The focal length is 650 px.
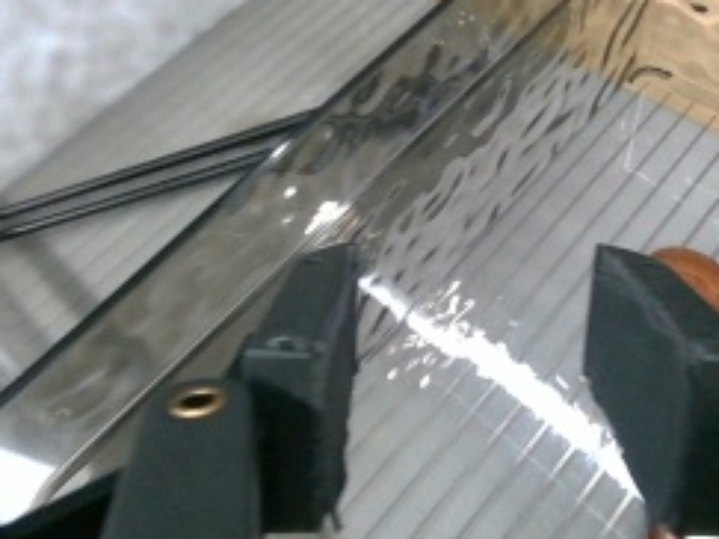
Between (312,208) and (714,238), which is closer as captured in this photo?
(312,208)

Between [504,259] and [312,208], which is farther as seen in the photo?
[504,259]

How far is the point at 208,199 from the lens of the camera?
0.263m

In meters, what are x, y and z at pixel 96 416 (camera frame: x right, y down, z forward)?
(-0.067, 0.038, 0.173)

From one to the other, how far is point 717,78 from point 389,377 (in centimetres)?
17.0

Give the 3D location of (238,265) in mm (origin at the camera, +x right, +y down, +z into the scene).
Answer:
(-33, -1, 183)

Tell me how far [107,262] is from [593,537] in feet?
0.648

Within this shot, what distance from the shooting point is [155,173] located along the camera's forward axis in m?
0.274

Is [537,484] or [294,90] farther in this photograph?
[294,90]

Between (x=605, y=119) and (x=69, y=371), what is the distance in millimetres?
211

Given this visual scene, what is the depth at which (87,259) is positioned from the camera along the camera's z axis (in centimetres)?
26.1

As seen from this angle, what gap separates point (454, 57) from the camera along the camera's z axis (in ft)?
0.674

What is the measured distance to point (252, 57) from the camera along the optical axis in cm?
29.6

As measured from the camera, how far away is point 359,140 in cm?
19.3

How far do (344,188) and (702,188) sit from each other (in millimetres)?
136

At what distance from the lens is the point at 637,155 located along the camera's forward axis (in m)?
0.242

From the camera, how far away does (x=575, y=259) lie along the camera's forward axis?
0.225m
